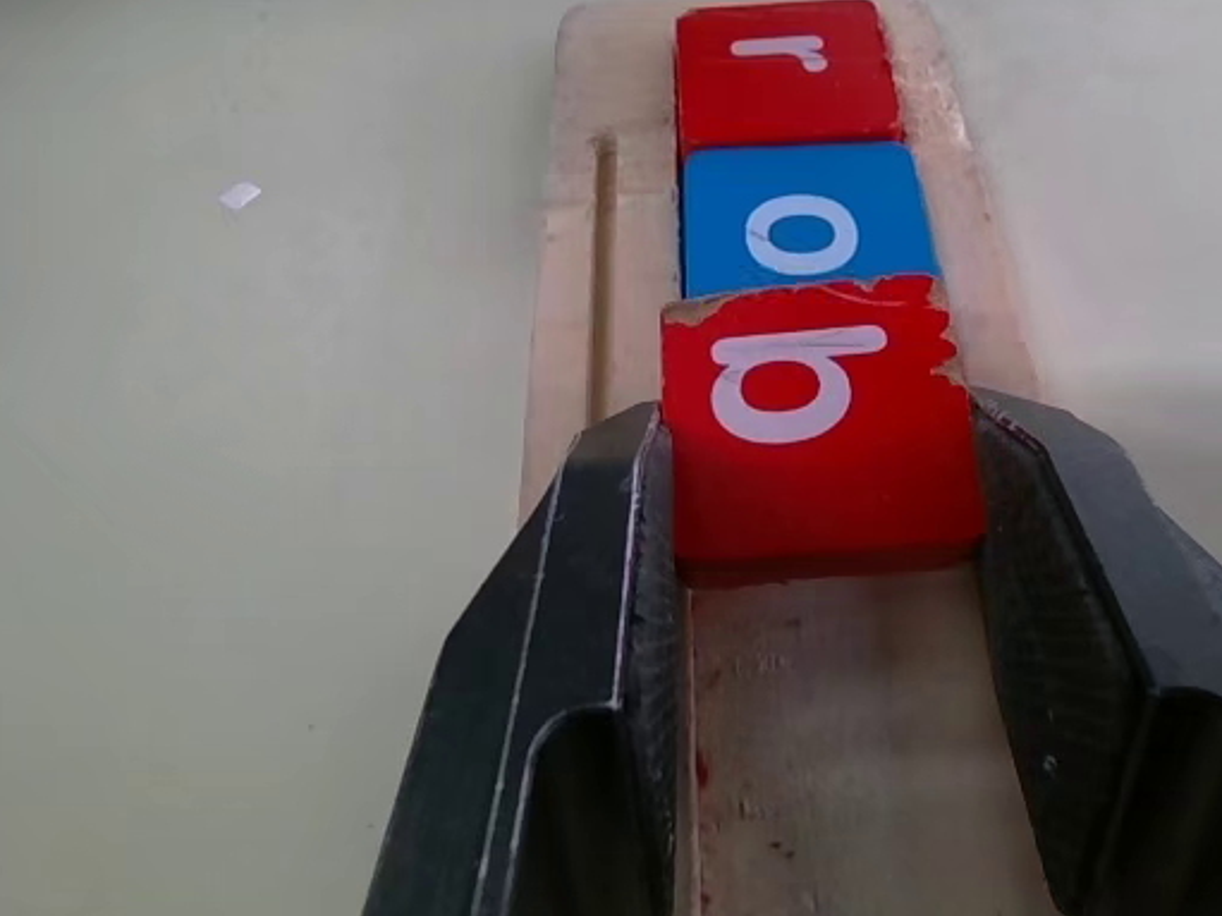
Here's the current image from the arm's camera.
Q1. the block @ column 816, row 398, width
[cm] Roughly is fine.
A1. It measures about 3 cm.

